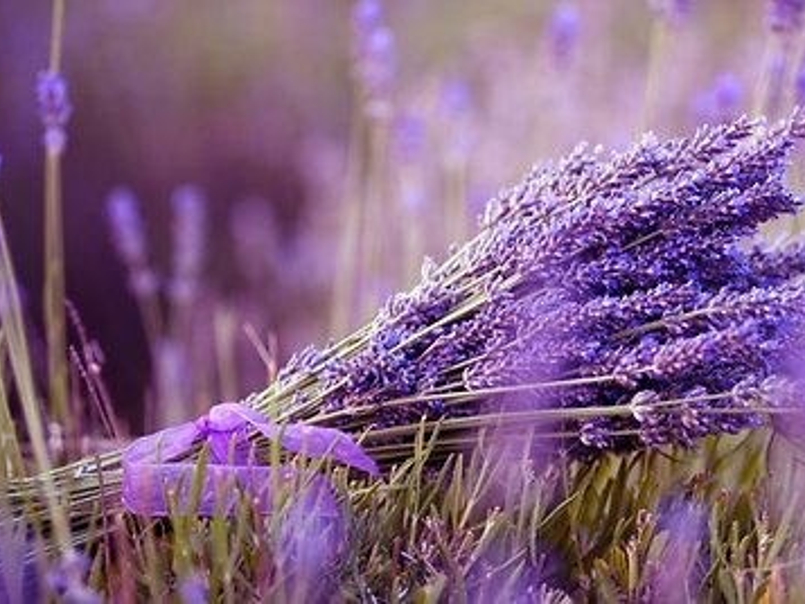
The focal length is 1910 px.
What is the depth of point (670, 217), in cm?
57.8
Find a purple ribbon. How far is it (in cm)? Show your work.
Location: (231, 465)
Opposite edges: (125, 472), (368, 456)
Size in the image = √((368 − 125)² + (472 − 456)²) = 244 px
Physical size ≈ 7.3 cm
Depth = focal length × physical size ÷ size in the image = 1910 × 7.3 ÷ 244 = 57.1 cm
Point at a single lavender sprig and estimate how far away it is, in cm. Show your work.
Location: (188, 242)
Opposite edges: (183, 303), (190, 188)
Size in the image = √((190 − 183)² + (303 − 188)²) = 115 px
Physical size ≈ 5.9 cm
Depth = focal length × physical size ÷ size in the image = 1910 × 5.9 ÷ 115 = 98.0 cm
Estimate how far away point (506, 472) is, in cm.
59.5
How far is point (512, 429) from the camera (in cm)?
58.1
